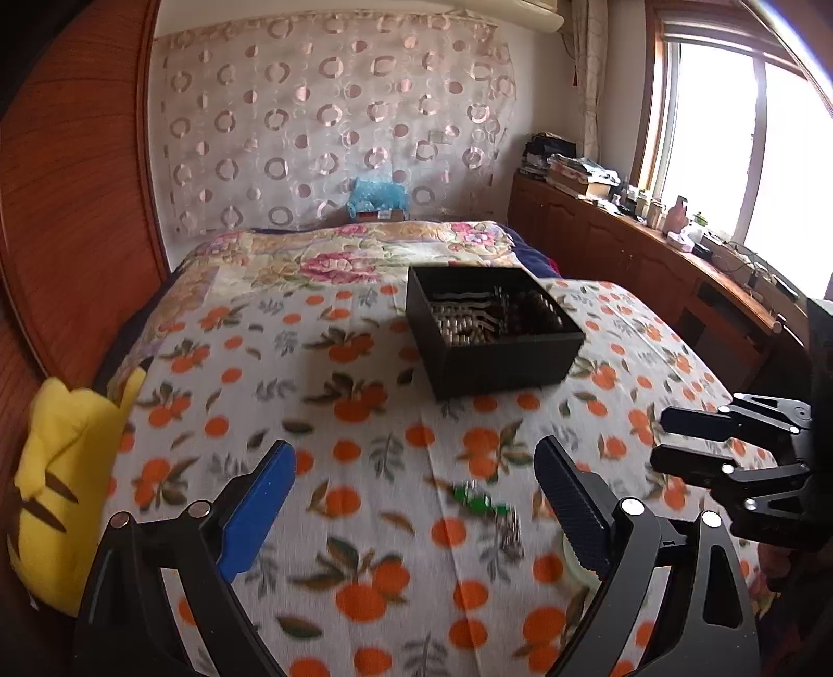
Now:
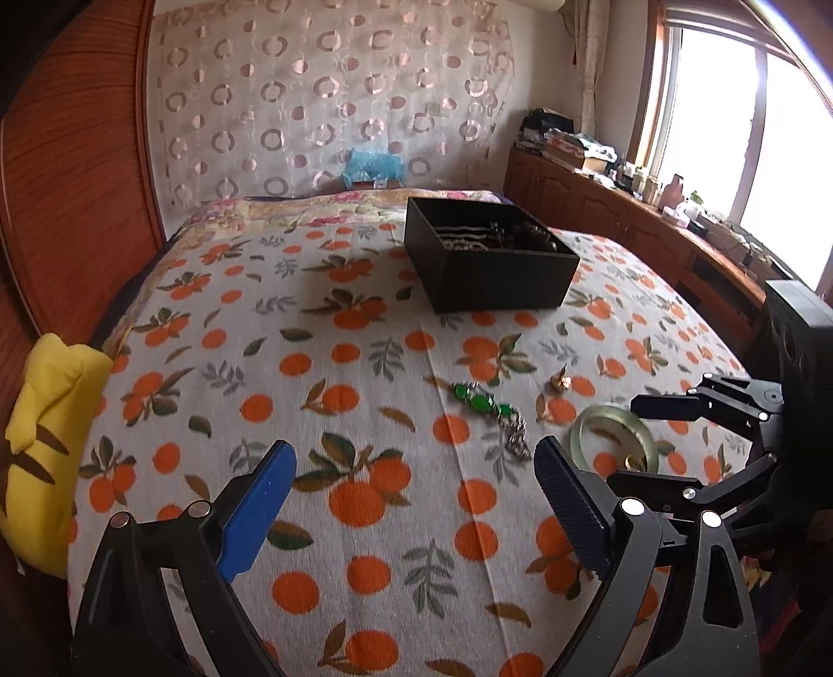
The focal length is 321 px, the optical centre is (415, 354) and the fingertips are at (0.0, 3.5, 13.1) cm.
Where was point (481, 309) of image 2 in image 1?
[484, 392]
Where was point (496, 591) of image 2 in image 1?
[483, 673]
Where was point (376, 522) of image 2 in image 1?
[378, 618]
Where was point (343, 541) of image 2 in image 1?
[349, 633]
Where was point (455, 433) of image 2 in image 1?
[452, 535]
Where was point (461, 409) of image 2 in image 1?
[459, 510]
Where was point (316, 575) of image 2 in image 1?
[326, 661]
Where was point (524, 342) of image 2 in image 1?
[525, 430]
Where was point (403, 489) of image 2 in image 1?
[402, 590]
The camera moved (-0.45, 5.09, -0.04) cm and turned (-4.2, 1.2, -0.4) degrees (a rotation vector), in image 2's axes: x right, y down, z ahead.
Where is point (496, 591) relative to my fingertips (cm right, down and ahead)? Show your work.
Same point in image 1: (483, 673)
Lens distortion: too large to triangulate
Estimated depth ≈ 11.3 cm
Right of the camera ≈ 3.7 cm
Down from the camera ≈ 10.8 cm
From the fingertips = (right, down, depth) - fingertips = (3.7, 10.8, 11.3) - (0.0, 3.5, 13.1) = (3.7, 7.3, -1.8) cm
Between the fingers? no
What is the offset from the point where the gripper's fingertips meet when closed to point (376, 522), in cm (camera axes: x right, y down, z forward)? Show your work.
Same point in image 1: (378, 618)
Lens distortion: too large to triangulate
Estimated depth ≈ 13.5 cm
Right of the camera ≈ -1.9 cm
Down from the camera ≈ 7.9 cm
From the fingertips = (right, down, depth) - fingertips = (-1.9, 7.9, 13.5) - (0.0, 3.5, 13.1) = (-1.9, 4.4, 0.4) cm
Between the fingers? no
